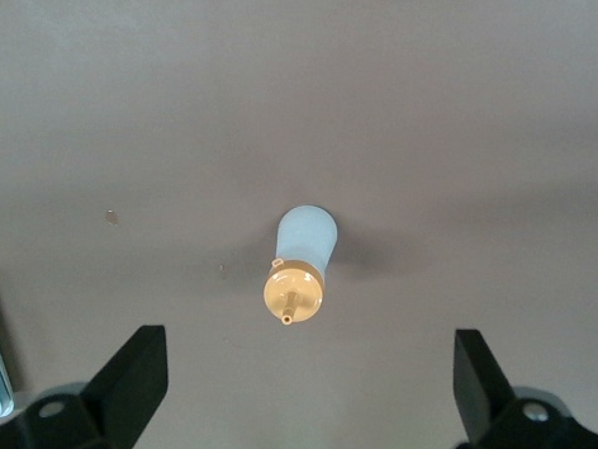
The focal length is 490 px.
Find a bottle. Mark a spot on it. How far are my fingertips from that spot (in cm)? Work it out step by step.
Where the fingertips would meet: at (314, 339), depth ≈ 16.4 cm
Bottle: at (302, 263), depth ≈ 45.2 cm
Forward = object depth - fingertip depth = 45.2 - 16.4 = 28.8 cm
Right of the fingertips ≈ -3.0 cm
Down from the fingertips ≈ 3.5 cm
Straight-line distance = √(forward² + right² + down²) = √(28.8² + (-3.0)² + 3.5²) = 29.2 cm
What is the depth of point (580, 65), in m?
0.548
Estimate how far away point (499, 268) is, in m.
0.605
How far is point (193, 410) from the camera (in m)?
0.657
